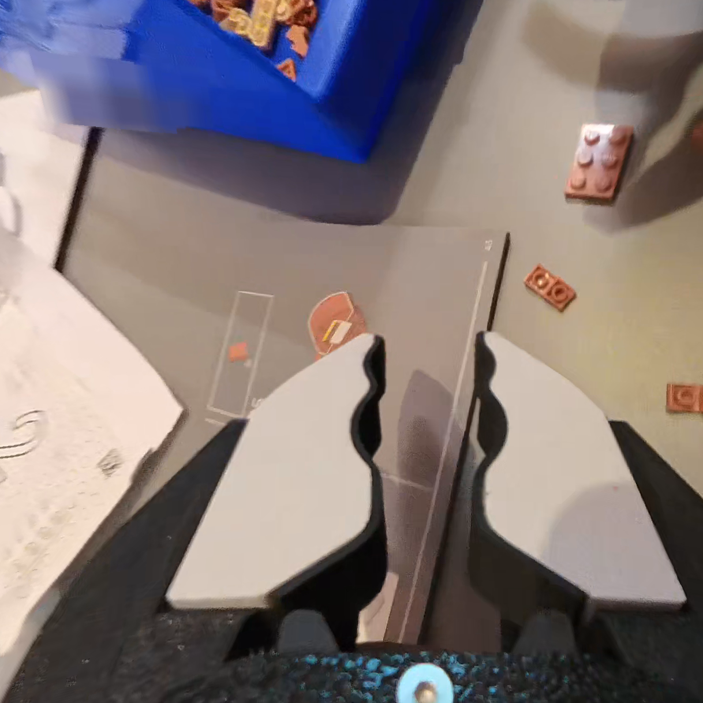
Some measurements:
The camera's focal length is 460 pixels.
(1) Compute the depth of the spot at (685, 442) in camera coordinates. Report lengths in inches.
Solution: 4.6
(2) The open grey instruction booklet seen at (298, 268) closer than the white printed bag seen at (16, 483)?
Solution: yes
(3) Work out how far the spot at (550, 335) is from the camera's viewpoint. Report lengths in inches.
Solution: 5.8
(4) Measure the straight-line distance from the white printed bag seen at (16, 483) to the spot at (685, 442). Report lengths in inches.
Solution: 12.1
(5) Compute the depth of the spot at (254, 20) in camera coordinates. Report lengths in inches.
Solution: 9.9
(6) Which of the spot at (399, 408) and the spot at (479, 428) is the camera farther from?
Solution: spot at (399, 408)
